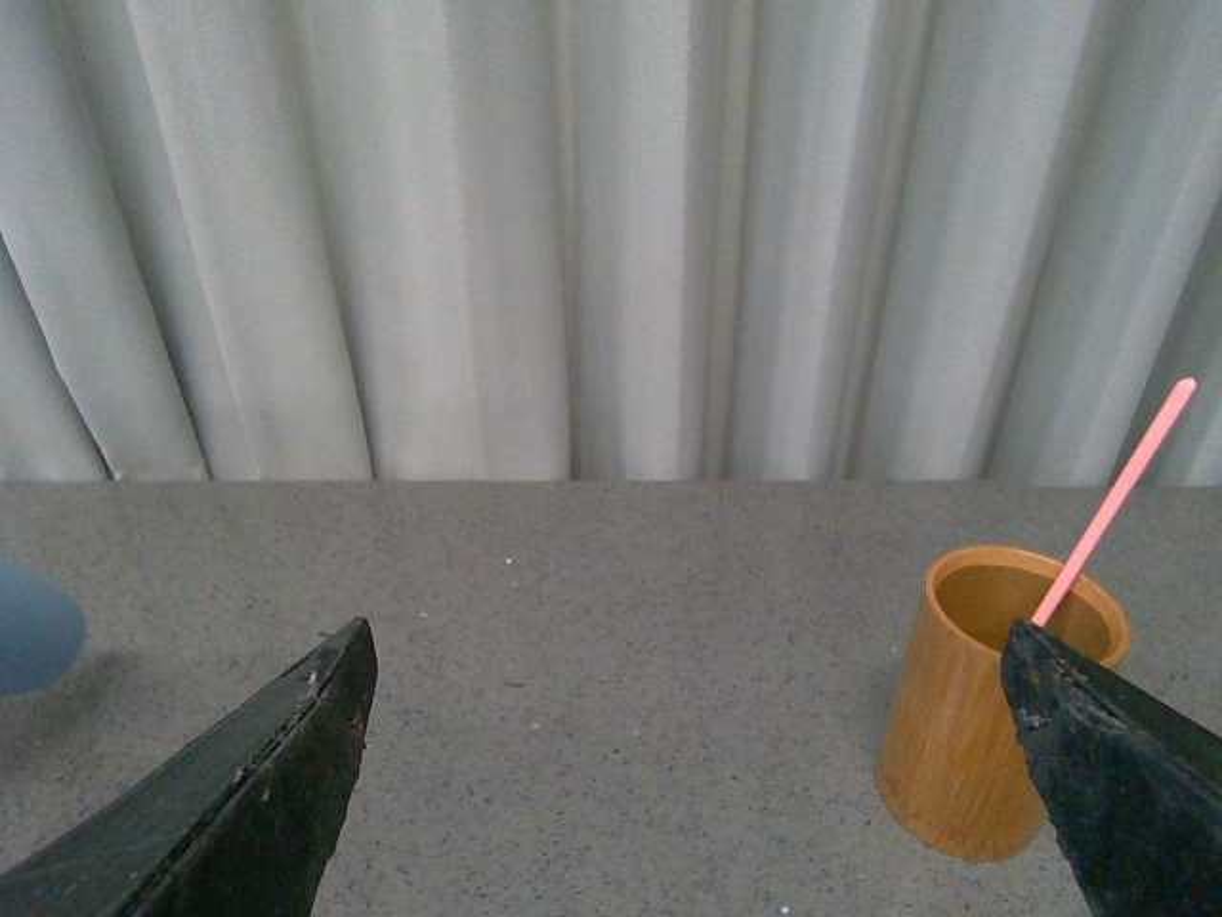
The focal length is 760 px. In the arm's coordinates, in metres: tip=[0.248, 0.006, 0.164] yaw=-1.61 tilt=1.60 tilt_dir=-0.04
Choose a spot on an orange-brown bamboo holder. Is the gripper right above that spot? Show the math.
Orange-brown bamboo holder: at (957, 788)
Where the gripper would land: below the image
Error right in the image ≈ 0.140 m
Error up in the image ≈ 0.156 m
Image right, in the arm's axes = (cos(yaw), sin(yaw)) = (cos(-1.61), sin(-1.61)) = (-0.039, -0.999)
Image up, in the arm's axes = (-sin(yaw), cos(yaw)) = (0.999, -0.039)
Move = error right × image right + error up × image up = 0.140 × (-0.039, -0.999) + 0.156 × (0.999, -0.039) = (0.150, -0.146) m
New position = tip + move = (0.248, 0.006) + (0.150, -0.146) = (0.398, -0.140) m
Length of the move = √(0.150² + (-0.146)²) = 0.209 m
Lined up (within 0.02 m)? 0.209 ≥ 0.02, so no
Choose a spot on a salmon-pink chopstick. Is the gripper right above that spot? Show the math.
Salmon-pink chopstick: at (1186, 386)
Where the gripper would land: below the image
Error right in the image ≈ 0.233 m
Error up in the image ≈ 0.223 m
Image right, in the arm's axes = (cos(yaw), sin(yaw)) = (cos(-1.61), sin(-1.61)) = (-0.039, -0.999)
Image up, in the arm's axes = (-sin(yaw), cos(yaw)) = (0.999, -0.039)
Move = error right × image right + error up × image up = 0.233 × (-0.039, -0.999) + 0.223 × (0.999, -0.039) = (0.214, -0.241) m
New position = tip + move = (0.248, 0.006) + (0.214, -0.241) = (0.462, -0.235) m
Length of the move = √(0.214² + (-0.241)²) = 0.322 m
Lined up (within 0.02 m)? 0.322 ≥ 0.02, so no
